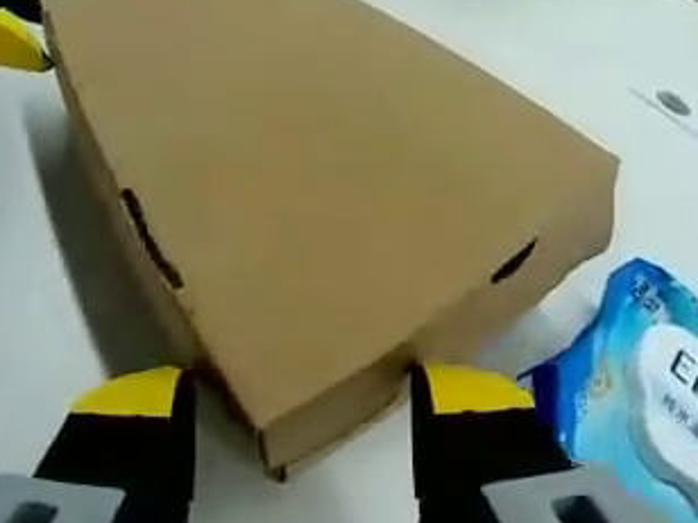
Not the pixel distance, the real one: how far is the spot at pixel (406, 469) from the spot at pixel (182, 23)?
A string stretched from the spot at pixel (406, 469) to the spot at pixel (182, 23) would measure 21.2 cm.
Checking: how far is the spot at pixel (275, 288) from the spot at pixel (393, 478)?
The estimated distance from the spot at pixel (393, 478) to the spot at pixel (275, 288) is 10.8 cm.
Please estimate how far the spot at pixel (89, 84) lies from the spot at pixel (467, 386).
The spot at pixel (89, 84) and the spot at pixel (467, 386) are 16.3 cm apart.
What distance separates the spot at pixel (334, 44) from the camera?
Relative to the camera, the spot at pixel (334, 44) sits at a depth of 17.5 cm.
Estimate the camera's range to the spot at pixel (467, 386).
Measured from the camera, the spot at pixel (467, 386) is 10.3 cm away.
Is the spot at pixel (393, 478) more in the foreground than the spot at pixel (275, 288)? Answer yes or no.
No
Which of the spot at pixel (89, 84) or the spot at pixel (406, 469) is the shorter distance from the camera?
Between the spot at pixel (89, 84) and the spot at pixel (406, 469), the one closer to the camera is the spot at pixel (89, 84).
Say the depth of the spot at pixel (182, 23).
Looking through the camera, the spot at pixel (182, 23) is about 18.3 cm away.
